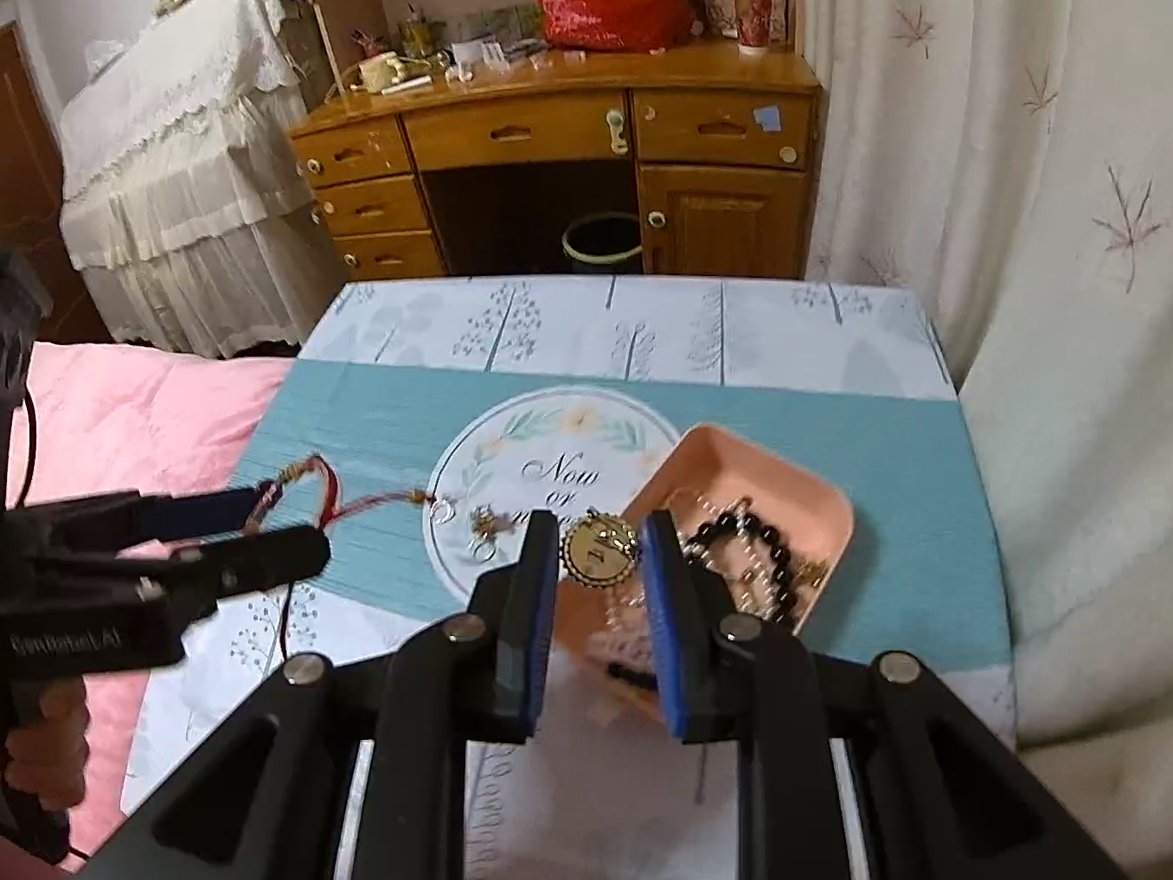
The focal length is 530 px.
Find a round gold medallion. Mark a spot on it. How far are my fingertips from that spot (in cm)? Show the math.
Where the fingertips would meet: pixel (604, 534), depth ≈ 12.9 cm
Round gold medallion: pixel (599, 550), depth ≈ 11.7 cm
Forward = object depth - fingertip depth = 11.7 - 12.9 = -1.2 cm
Right of the fingertips ≈ -0.1 cm
Down from the fingertips ≈ 0.0 cm
Distance = sqrt(forward^2 + right^2 + down^2) = sqrt((-1.2)^2 + (-0.1)^2 + 0.0^2) = 1.2 cm
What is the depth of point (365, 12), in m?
1.130
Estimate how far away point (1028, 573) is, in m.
0.272
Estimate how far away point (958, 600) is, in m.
0.280
